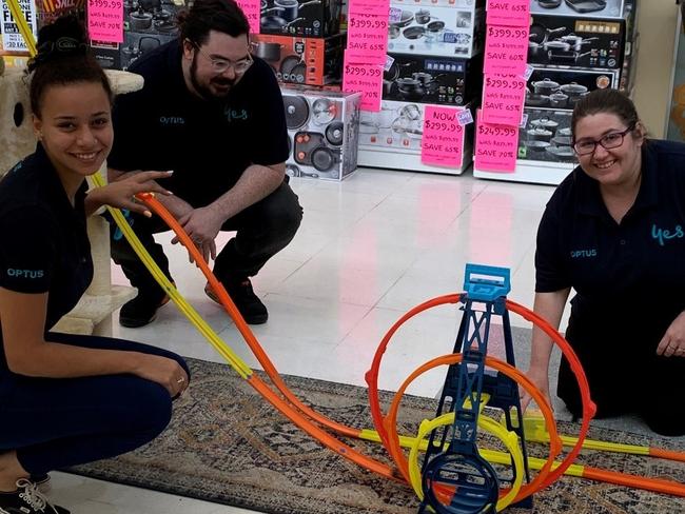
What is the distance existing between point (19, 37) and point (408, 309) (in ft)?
5.87

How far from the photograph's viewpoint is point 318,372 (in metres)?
2.69

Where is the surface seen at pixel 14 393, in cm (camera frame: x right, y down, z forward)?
(-56, 23, 179)

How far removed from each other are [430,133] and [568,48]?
0.69m

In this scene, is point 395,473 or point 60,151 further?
point 395,473

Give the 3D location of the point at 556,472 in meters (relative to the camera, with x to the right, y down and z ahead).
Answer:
(0.39, 0.39, 1.93)

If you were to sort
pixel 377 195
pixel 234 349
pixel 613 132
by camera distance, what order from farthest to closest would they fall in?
pixel 377 195 → pixel 234 349 → pixel 613 132

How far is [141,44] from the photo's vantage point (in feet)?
16.0

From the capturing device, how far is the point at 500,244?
376 cm

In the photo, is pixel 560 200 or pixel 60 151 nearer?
pixel 60 151

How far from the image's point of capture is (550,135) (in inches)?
180

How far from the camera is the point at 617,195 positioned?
7.39 feet

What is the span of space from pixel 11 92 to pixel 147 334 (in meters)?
0.88

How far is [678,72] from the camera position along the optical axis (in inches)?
188

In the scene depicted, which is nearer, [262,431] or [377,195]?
[262,431]

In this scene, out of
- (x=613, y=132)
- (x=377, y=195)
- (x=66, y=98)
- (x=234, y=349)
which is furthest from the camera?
(x=377, y=195)

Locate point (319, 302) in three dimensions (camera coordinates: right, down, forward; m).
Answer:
(-0.07, 0.14, 3.20)

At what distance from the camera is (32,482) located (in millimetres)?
1939

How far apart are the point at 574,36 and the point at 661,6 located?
0.60 metres

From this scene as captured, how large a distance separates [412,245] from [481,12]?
150 centimetres

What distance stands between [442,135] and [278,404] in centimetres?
267

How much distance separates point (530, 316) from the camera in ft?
6.12

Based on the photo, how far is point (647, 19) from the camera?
480cm
